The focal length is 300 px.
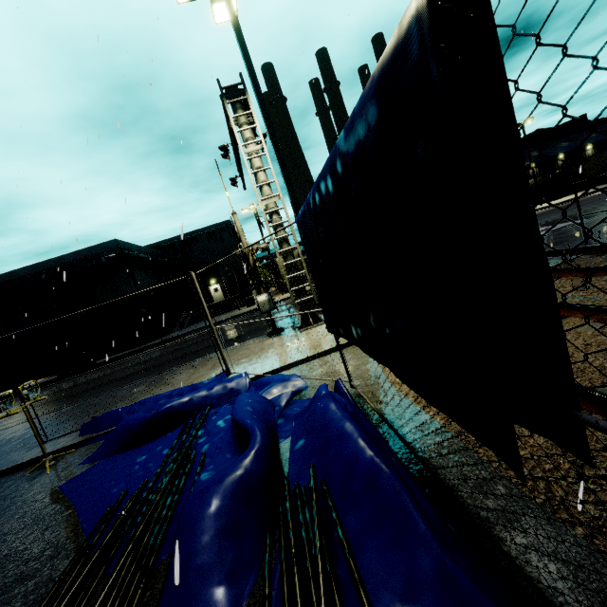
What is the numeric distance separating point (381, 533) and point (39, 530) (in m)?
5.10

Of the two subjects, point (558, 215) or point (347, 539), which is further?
point (558, 215)

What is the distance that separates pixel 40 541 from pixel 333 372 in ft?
17.2

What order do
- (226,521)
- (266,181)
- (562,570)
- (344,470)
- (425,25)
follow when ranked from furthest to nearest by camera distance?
1. (266,181)
2. (344,470)
3. (226,521)
4. (562,570)
5. (425,25)

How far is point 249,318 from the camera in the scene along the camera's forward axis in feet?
79.6

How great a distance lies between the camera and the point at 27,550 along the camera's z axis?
4.05 metres

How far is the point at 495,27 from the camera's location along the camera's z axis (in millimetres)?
937

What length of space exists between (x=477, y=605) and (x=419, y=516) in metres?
0.61

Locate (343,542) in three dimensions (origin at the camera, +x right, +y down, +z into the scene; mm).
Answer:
(330, 1956, 2488)

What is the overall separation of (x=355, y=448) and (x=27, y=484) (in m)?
7.22

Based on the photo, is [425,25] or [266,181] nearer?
[425,25]

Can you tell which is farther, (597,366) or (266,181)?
(266,181)

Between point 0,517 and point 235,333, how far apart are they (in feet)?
44.2

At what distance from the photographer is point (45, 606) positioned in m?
3.00

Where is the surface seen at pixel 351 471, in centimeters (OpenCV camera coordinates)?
(49, 173, 312)

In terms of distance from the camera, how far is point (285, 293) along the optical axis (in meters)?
35.3

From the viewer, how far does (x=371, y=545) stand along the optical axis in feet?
7.97

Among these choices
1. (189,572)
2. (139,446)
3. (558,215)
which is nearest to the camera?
(189,572)

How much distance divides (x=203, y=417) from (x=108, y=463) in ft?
6.71

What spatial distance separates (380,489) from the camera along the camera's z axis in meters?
2.75

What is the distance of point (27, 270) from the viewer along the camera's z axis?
94.3 ft

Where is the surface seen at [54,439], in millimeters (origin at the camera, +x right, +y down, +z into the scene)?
(-6710, 3668, 8180)

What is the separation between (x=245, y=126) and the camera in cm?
1059
